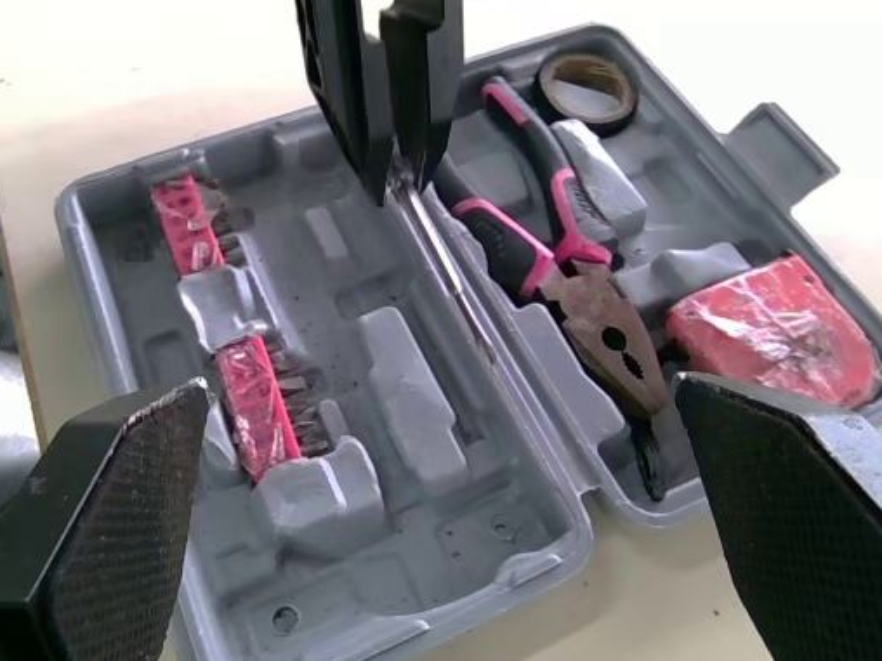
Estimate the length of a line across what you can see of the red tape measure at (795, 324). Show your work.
Physical span ≈ 5.9 cm
Edges: (687, 297), (872, 344)
Apparent span = √((872 − 687)² + (344 − 297)²) = 191 px
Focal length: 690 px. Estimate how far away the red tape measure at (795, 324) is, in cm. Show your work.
Depth = focal length × physical span / apparent span = 690 × 5.9 / 191 = 21.3 cm
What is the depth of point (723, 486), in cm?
8.9
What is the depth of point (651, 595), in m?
0.201
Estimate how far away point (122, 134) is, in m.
0.296
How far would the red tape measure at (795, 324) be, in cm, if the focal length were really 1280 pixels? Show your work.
Depth = focal length × physical span / apparent span = 1280 × 5.9 / 191 = 39.5 cm
